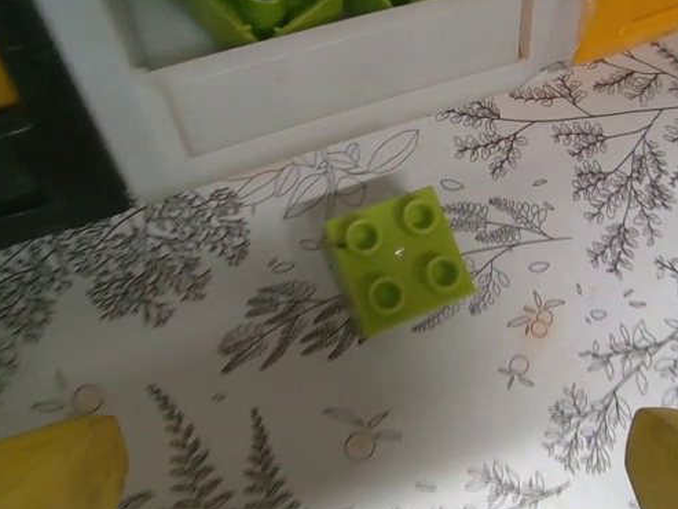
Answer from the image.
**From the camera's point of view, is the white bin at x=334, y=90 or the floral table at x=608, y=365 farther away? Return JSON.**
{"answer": "floral table"}

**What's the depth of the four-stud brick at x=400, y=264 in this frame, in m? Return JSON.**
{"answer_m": 0.139}

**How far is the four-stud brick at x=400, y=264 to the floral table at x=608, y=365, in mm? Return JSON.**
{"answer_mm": 76}

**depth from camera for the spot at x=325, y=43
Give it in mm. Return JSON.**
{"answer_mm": 121}

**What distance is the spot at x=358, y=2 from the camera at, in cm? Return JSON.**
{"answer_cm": 14.9}

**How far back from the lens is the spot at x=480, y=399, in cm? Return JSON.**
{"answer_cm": 15.4}

